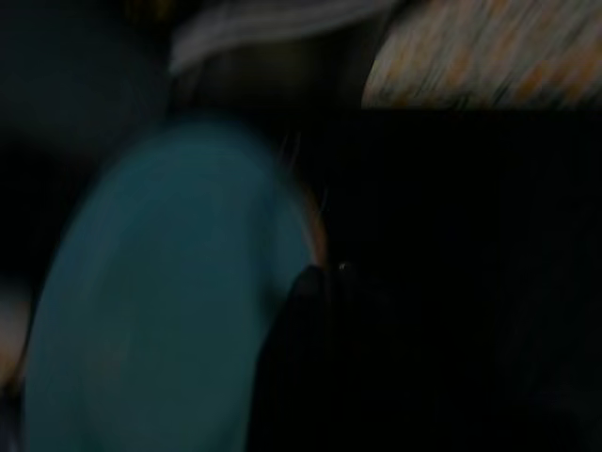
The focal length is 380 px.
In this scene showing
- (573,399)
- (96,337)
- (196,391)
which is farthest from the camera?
(96,337)

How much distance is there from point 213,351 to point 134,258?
0.083 metres

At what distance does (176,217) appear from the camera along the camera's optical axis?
193 millimetres

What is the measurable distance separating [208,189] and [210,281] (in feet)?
0.137

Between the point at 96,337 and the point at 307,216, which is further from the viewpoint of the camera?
the point at 96,337

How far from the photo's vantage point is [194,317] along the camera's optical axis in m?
0.175

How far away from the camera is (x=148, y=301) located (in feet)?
0.658

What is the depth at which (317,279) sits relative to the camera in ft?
0.319

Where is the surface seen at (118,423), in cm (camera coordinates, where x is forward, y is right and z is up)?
(19.2, -9.5, -10.1)

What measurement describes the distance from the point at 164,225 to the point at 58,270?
92mm

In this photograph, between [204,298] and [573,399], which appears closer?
[573,399]

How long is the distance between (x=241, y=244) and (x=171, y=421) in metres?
0.085

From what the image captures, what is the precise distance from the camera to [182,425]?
16.2cm

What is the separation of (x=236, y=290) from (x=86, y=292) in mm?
121

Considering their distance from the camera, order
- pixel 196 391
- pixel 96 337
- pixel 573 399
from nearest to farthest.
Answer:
pixel 573 399 → pixel 196 391 → pixel 96 337

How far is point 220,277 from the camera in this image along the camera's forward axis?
0.169 meters

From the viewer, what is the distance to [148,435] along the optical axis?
0.568ft

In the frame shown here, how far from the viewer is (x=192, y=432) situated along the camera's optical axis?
0.517 feet

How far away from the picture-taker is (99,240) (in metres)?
0.225

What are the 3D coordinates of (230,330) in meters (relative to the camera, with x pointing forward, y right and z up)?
(0.156, -0.031, -0.043)

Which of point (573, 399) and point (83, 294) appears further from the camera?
point (83, 294)

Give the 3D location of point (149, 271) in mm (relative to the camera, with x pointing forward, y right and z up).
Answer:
(204, -84, -25)

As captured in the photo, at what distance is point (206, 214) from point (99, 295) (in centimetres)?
9.7
